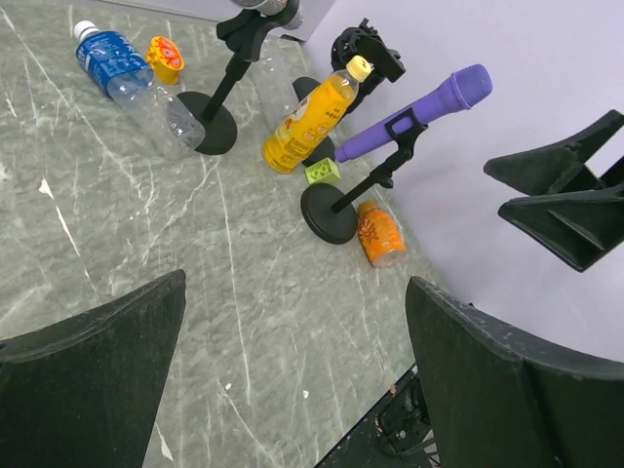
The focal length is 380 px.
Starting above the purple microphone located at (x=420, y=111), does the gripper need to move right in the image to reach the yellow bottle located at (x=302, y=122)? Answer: no
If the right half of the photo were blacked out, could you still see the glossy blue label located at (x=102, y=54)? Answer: yes
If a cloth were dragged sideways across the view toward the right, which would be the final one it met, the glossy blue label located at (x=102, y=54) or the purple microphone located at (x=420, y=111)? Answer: the purple microphone
